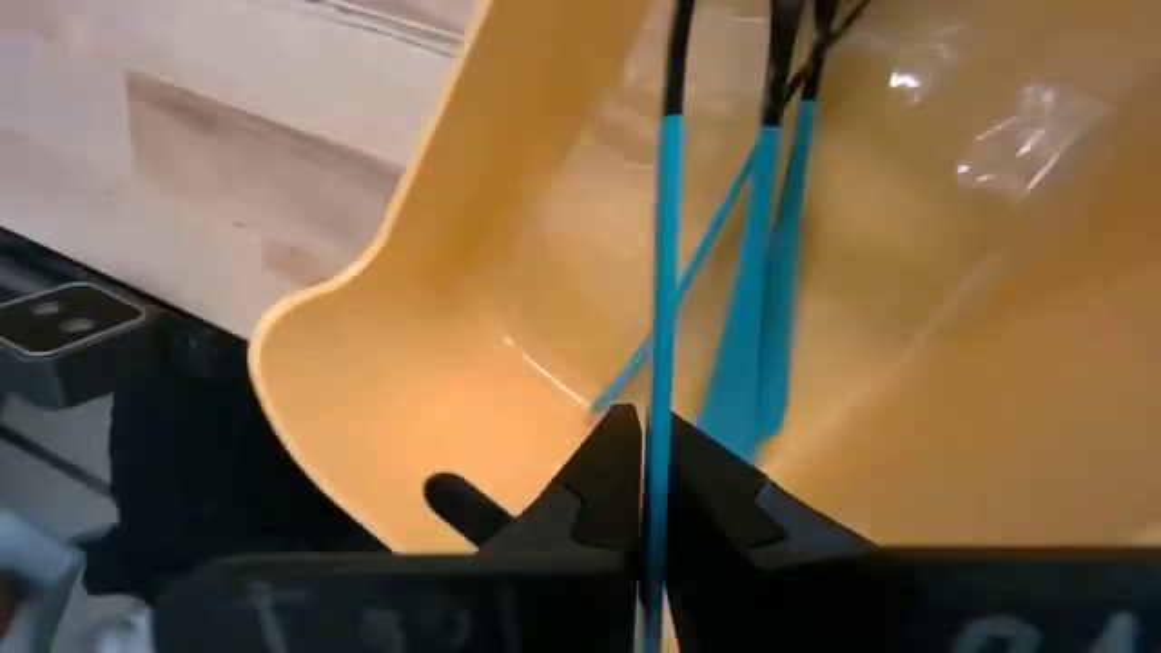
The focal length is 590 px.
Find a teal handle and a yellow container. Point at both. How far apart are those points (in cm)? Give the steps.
Teal handle: pixel (788, 227), depth ≈ 15.8 cm
Yellow container: pixel (969, 436), depth ≈ 13.7 cm
Offset across the image ≈ 6.3 cm
Depth offset = 15.8 − 13.7 = 2.1 cm
Straight-line distance = √(offset across the image² + depth offset²) = √(6.3² + 2.1²) = 6.6 cm
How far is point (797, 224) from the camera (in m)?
0.156
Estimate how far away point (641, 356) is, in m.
0.187
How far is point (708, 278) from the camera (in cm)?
17.0
